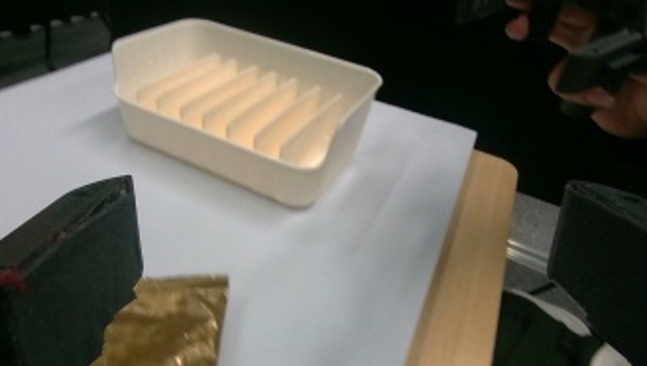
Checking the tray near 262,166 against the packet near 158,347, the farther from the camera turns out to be the tray.
